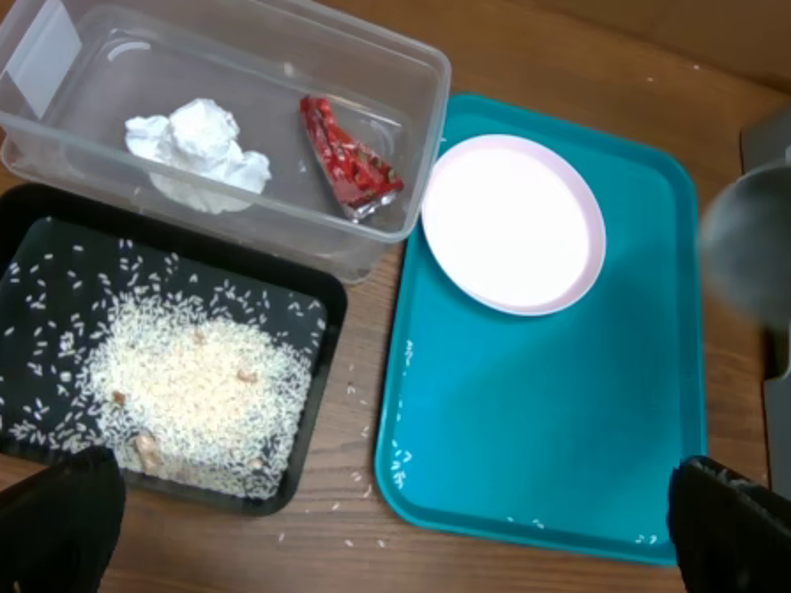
Exercise: find the lateral displacement from the fingertips to the red wrapper at (359,175). Answer: 3.5 cm to the left
how far ahead along the gripper direction is the red wrapper at (359,175) Answer: 41.9 cm
